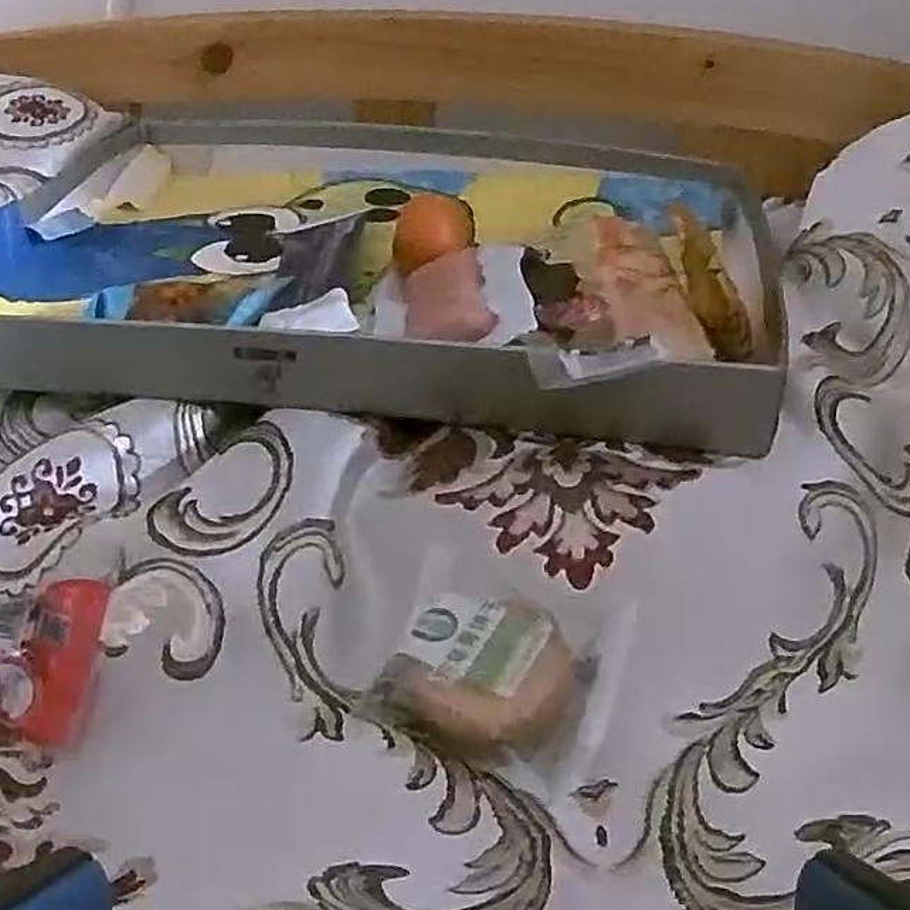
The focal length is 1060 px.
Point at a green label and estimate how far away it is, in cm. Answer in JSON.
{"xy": [462, 639], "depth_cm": 30.9}
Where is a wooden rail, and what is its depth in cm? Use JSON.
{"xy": [442, 54], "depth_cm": 54.5}
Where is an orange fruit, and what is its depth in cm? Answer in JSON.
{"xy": [428, 231], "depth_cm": 41.6}
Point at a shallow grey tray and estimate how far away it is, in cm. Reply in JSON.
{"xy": [343, 380], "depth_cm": 36.9}
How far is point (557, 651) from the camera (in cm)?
30.7
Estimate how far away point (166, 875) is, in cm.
26.0
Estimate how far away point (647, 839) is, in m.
0.275
